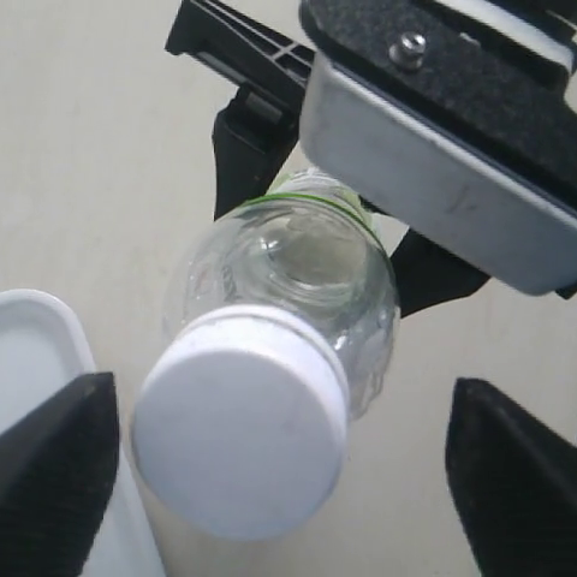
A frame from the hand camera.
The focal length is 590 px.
Measured at the fingertips, my distance to the white bottle cap @ (241, 435) is 20 mm.
